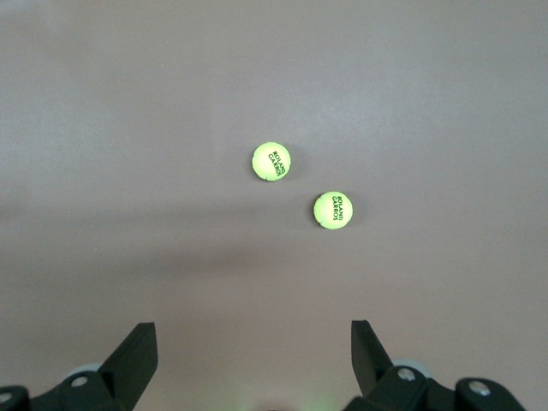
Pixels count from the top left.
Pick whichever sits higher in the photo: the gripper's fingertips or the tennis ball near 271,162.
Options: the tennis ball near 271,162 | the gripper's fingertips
the tennis ball near 271,162

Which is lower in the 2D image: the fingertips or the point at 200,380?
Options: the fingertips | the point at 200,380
the point at 200,380

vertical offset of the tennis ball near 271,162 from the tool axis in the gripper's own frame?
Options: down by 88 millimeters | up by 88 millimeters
up by 88 millimeters

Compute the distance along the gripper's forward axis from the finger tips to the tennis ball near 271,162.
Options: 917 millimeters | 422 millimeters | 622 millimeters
422 millimeters

